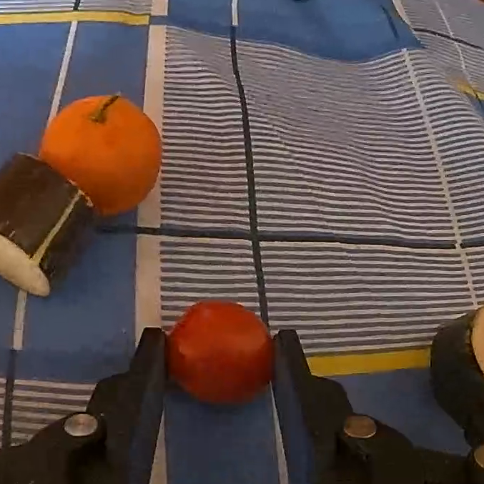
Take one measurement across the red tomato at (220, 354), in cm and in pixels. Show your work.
True size ≈ 2.9 cm
Opposite edges: (220, 300), (220, 404)
Size in the image = 404 − 300 = 104 px
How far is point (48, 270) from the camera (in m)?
0.109
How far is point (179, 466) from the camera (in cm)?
11.1
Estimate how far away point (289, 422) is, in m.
0.091
